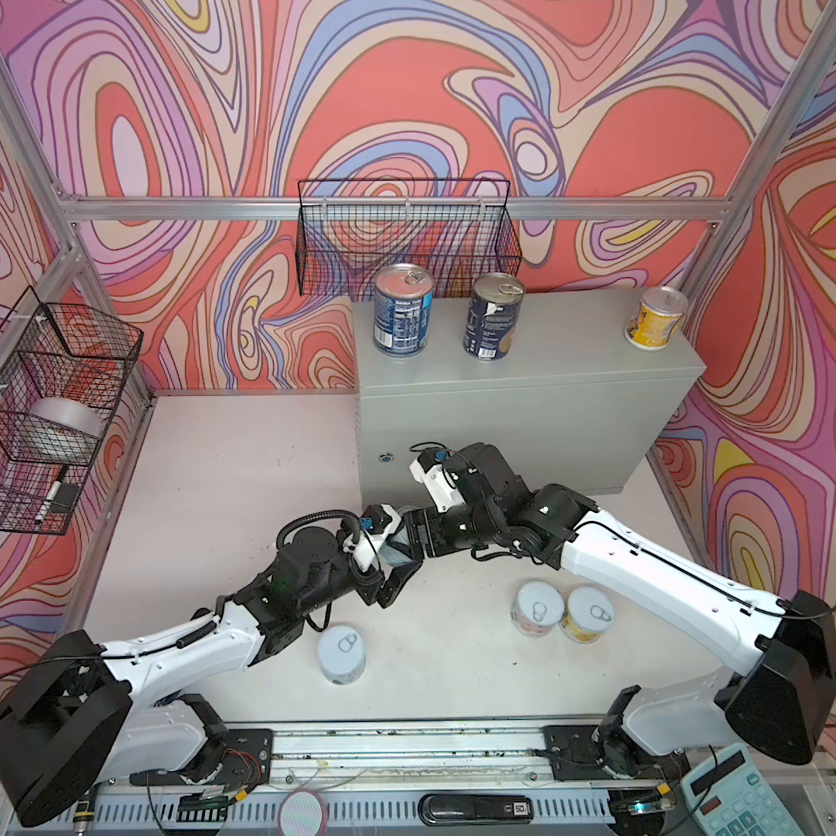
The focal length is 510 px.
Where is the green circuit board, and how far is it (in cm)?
(200, 806), 71.4 cm
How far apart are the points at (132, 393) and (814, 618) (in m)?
1.26
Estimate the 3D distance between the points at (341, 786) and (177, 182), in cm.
101.4
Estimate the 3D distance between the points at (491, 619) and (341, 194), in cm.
80.8
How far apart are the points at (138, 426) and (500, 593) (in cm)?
90.0
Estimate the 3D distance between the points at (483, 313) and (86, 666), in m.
0.64
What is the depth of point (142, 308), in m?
1.10
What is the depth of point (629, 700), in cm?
66.7
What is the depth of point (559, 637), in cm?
86.1
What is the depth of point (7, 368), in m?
0.74
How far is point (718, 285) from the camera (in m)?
1.00
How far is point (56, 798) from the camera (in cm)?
41.9
